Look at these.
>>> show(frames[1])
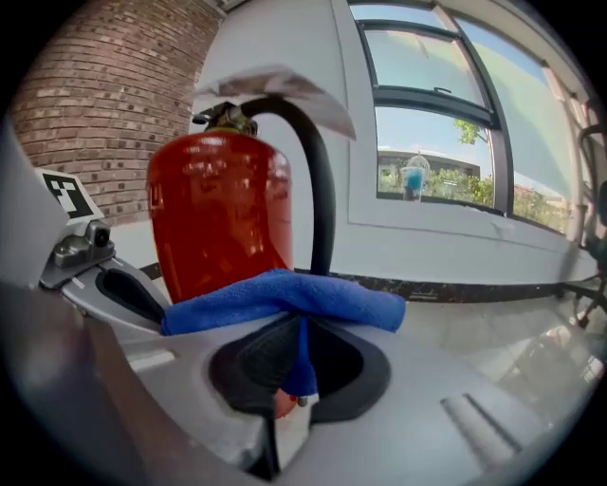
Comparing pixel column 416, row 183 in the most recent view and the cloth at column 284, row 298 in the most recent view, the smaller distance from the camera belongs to the cloth at column 284, row 298 in the most recent view.
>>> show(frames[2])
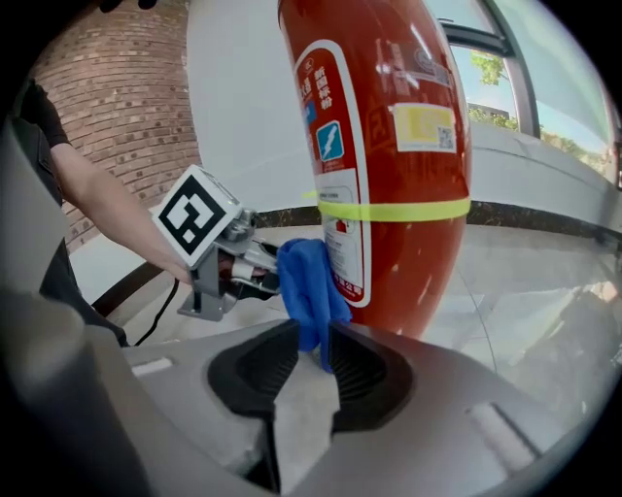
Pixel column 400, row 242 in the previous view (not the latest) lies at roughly 45.3 centimeters from the camera.
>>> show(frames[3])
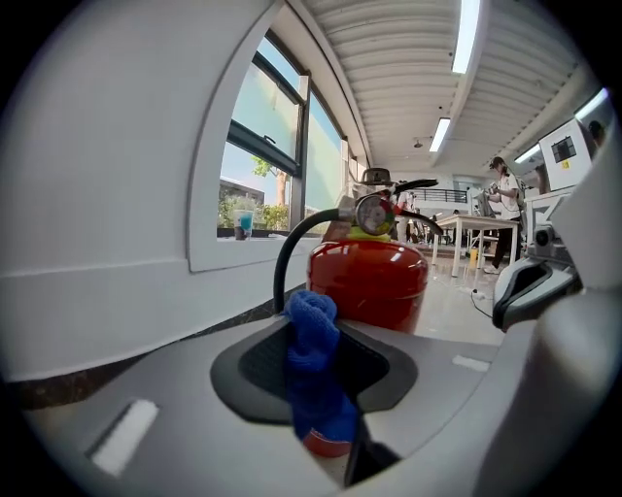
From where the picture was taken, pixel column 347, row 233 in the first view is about 51.4 centimeters away.
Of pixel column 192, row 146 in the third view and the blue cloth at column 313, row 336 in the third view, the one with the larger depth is pixel column 192, row 146 in the third view.
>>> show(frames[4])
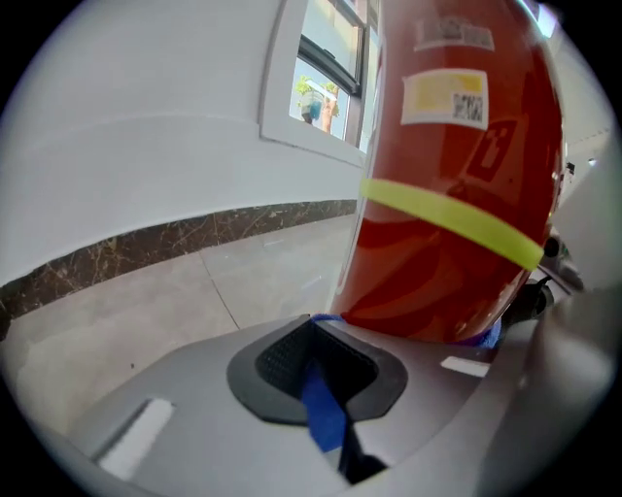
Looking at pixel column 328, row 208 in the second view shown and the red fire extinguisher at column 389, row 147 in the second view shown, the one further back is pixel column 328, row 208 in the second view shown.
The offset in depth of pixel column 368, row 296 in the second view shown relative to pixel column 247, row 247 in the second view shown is -3.8 centimeters.
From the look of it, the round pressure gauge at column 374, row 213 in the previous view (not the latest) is 12.5 centimeters from the camera.
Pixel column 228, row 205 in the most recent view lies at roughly 37.0 centimeters from the camera.
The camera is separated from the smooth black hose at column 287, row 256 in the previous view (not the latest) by 16.4 centimeters.
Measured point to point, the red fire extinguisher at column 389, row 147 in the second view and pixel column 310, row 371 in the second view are 24.9 centimeters apart.
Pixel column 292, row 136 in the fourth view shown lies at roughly 41.2 centimeters from the camera.
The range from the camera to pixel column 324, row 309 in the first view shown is 9.1 centimeters.
